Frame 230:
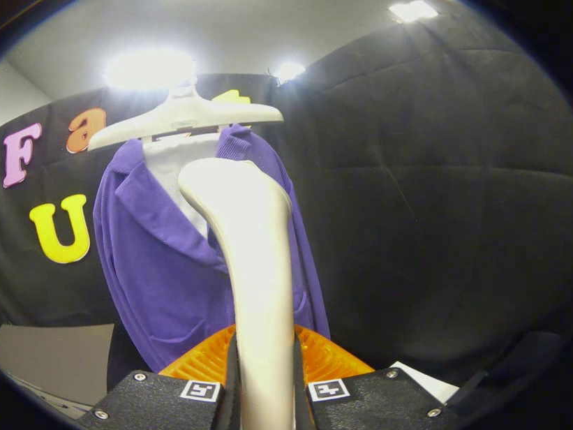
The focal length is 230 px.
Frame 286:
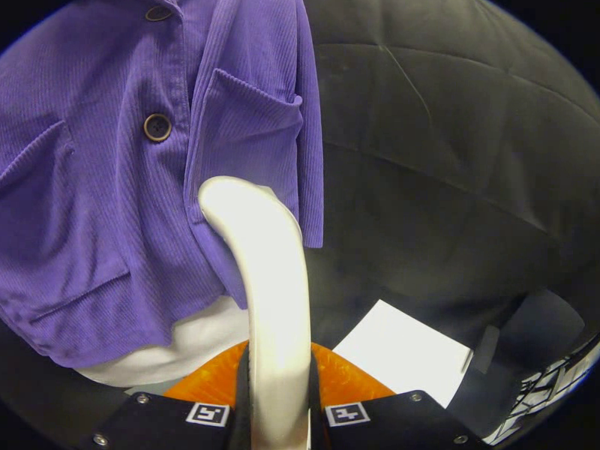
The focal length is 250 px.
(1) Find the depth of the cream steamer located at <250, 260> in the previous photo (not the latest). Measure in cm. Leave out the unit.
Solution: 12.4
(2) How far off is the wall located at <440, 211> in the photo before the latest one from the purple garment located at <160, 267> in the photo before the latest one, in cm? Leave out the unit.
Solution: 67.1
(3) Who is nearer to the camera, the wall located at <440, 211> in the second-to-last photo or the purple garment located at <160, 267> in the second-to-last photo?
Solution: purple garment
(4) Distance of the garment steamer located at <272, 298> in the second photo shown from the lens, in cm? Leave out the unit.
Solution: 11.9
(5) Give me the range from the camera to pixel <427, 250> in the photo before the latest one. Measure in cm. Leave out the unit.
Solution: 57.2
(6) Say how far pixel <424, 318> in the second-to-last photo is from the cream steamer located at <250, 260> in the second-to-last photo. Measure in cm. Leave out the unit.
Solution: 72.9
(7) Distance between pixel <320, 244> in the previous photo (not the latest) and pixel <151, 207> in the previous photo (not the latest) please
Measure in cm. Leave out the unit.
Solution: 81.7
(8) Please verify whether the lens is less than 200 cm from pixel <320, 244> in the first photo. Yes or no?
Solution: Yes.
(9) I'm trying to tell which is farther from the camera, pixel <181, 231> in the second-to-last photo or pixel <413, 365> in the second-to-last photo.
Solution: pixel <413, 365> in the second-to-last photo
